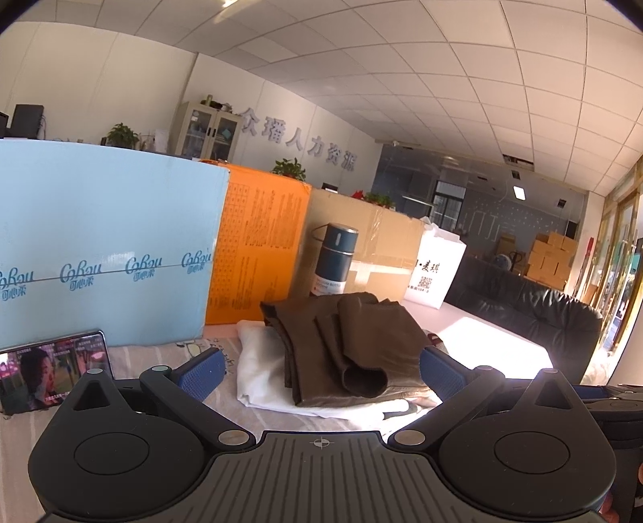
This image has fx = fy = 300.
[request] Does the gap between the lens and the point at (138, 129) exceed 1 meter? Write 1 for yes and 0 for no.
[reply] 1
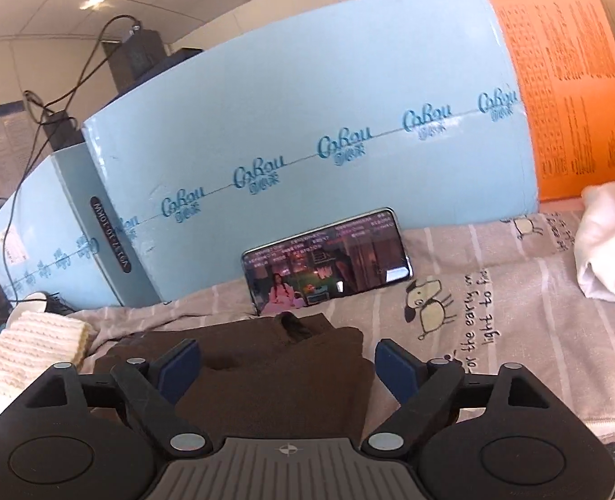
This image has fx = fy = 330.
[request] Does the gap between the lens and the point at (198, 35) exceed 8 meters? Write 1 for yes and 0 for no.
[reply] 0
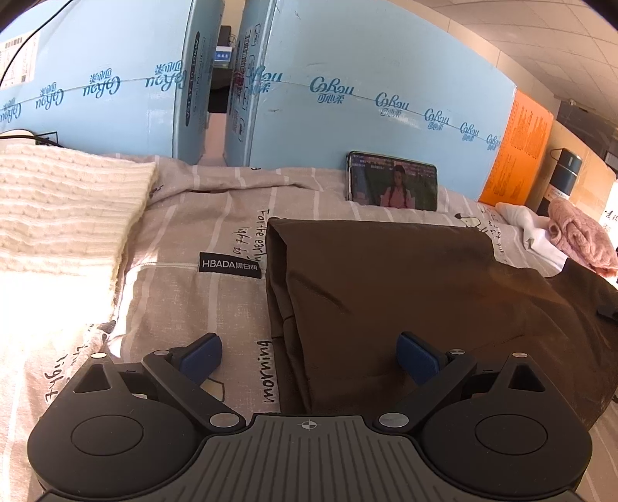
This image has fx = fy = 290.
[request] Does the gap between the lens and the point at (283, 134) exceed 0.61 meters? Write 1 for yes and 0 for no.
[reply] 0
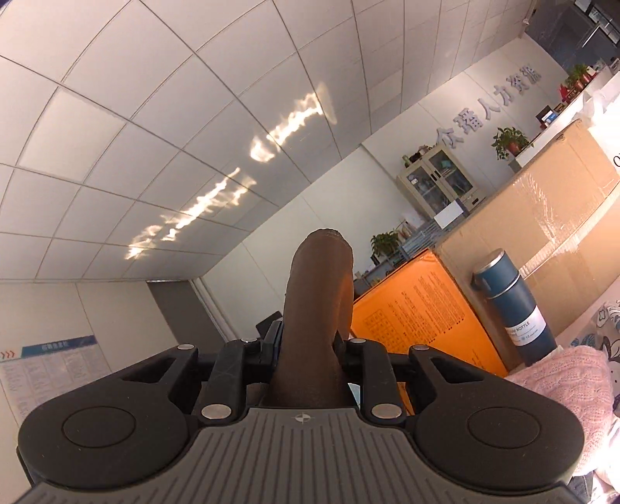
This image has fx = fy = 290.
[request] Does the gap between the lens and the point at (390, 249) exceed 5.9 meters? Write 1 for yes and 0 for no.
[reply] 0
